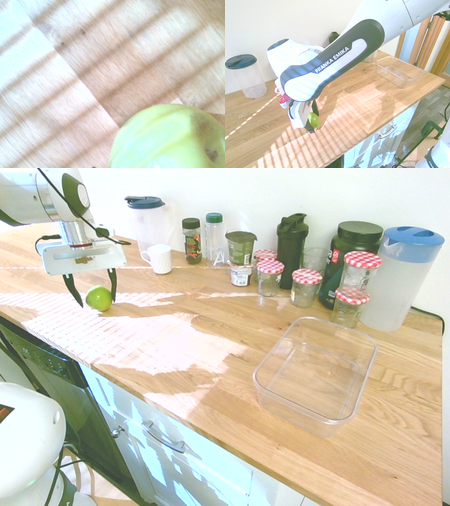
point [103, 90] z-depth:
16.4 cm
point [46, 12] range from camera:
15.5 cm
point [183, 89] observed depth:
16.2 cm
